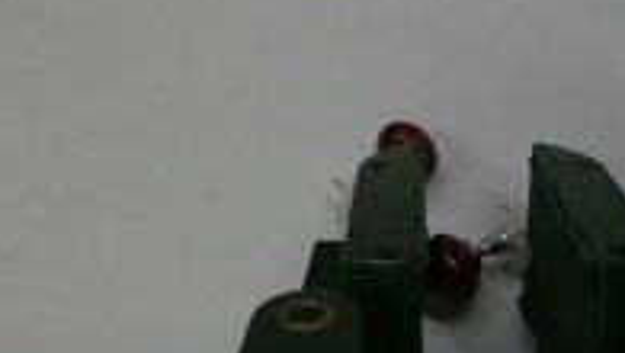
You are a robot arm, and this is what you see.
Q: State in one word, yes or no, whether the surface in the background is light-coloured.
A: Yes
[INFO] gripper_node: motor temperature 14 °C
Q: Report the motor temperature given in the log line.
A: The motor temperature is 14 °C.
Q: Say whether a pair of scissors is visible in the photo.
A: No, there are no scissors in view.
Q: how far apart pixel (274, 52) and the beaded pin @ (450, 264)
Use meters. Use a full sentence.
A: The distance of pixel (274, 52) from the beaded pin @ (450, 264) is about 0.069 m.
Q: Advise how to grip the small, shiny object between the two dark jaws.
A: Close the jaws slowly and gently.
